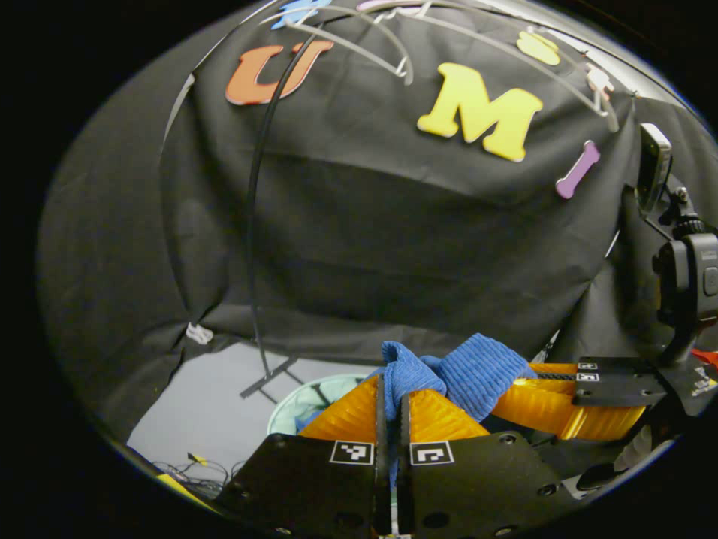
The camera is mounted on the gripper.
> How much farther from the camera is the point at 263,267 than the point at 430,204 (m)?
0.139 m
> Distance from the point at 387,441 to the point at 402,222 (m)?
0.588 m
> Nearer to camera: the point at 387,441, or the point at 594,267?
the point at 387,441
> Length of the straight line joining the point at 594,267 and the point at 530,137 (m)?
0.613 m
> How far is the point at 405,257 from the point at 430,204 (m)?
0.182 m
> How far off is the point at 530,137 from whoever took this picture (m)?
0.455 m
